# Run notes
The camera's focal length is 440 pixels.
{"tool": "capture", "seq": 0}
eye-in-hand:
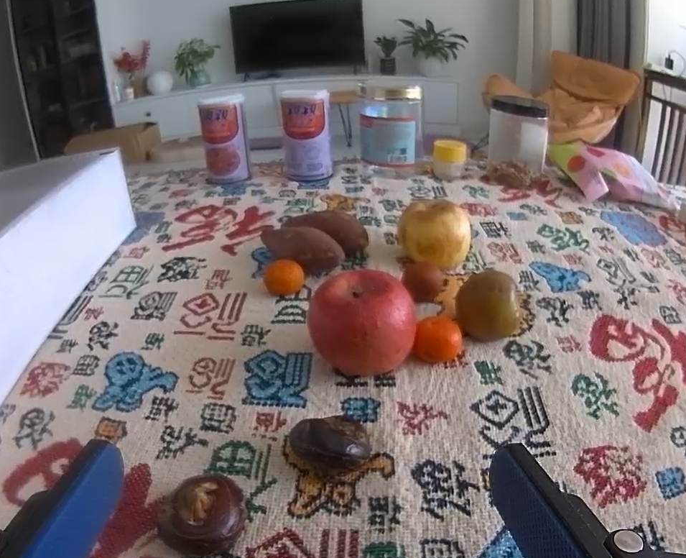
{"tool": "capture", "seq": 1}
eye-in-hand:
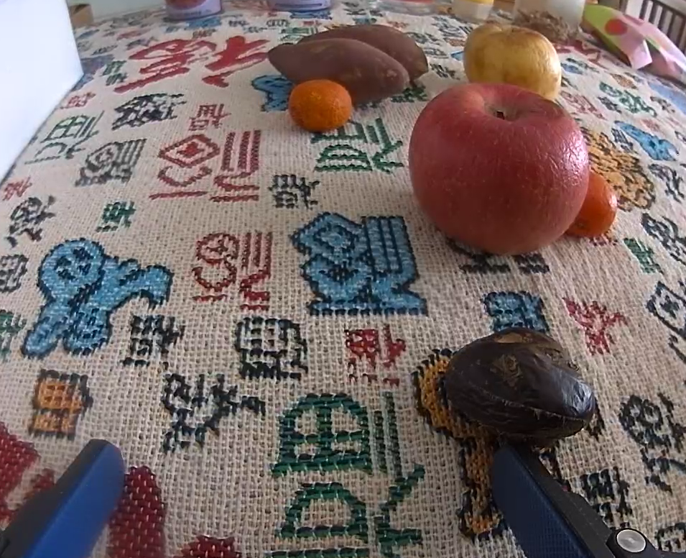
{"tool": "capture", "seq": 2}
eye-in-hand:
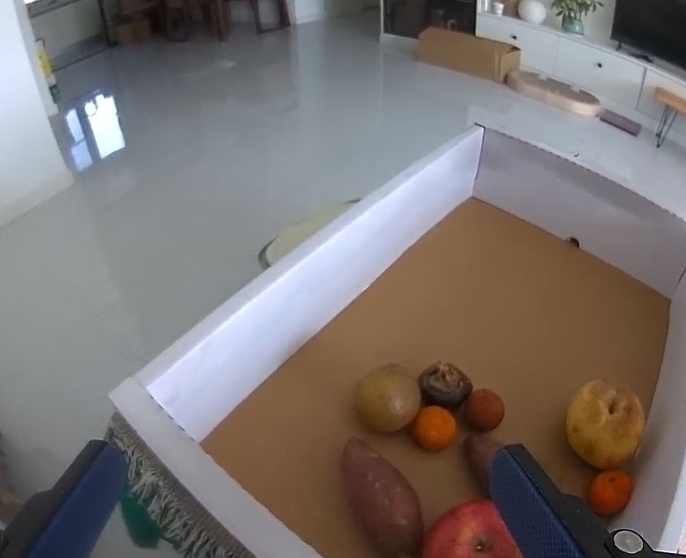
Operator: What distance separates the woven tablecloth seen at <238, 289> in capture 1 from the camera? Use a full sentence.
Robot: The depth of the woven tablecloth seen at <238, 289> in capture 1 is 147 millimetres.
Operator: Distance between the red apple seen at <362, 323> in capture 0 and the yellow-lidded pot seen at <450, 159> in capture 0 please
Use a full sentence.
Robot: The Euclidean distance from the red apple seen at <362, 323> in capture 0 to the yellow-lidded pot seen at <450, 159> in capture 0 measures 398 millimetres.
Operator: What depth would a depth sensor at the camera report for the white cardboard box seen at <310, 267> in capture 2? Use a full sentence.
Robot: The white cardboard box seen at <310, 267> in capture 2 has a depth from the camera of 317 millimetres.
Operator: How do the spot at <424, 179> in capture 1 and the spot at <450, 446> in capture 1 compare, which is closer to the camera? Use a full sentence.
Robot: Of the spot at <424, 179> in capture 1 and the spot at <450, 446> in capture 1, the camera is closer to the spot at <450, 446> in capture 1.
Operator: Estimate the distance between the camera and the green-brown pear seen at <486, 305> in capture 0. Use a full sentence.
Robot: The estimated depth of the green-brown pear seen at <486, 305> in capture 0 from the camera is 282 millimetres.
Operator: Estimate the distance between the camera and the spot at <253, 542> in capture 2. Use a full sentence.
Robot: From the look of it, the spot at <253, 542> in capture 2 is 166 millimetres from the camera.
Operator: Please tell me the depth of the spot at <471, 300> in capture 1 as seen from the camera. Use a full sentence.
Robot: From the look of it, the spot at <471, 300> in capture 1 is 149 millimetres from the camera.
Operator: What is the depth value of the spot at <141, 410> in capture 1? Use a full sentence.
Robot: Measured from the camera, the spot at <141, 410> in capture 1 is 114 millimetres away.
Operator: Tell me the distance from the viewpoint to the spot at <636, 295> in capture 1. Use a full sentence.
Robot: From the lens, the spot at <636, 295> in capture 1 is about 156 millimetres away.
